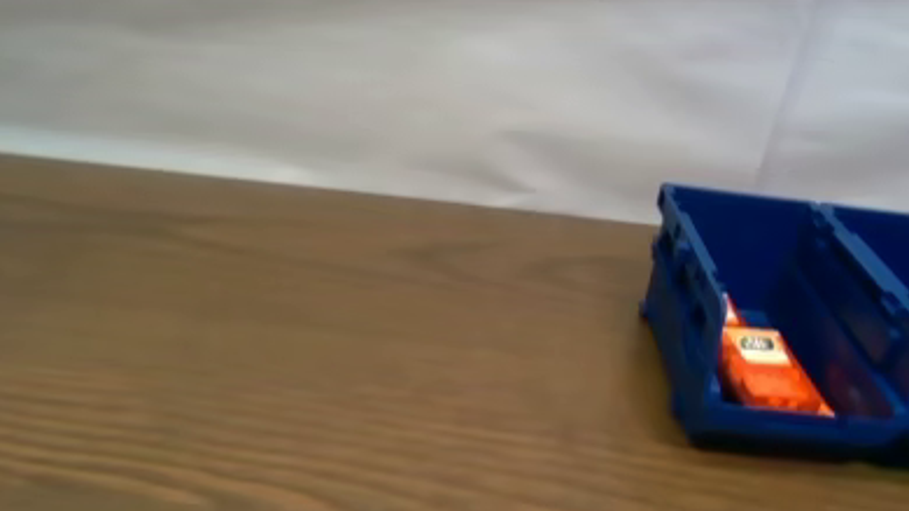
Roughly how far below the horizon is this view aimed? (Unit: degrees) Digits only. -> 27
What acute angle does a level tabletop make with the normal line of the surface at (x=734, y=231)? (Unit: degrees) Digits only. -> 3
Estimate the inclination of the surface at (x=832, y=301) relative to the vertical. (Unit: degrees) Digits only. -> 5
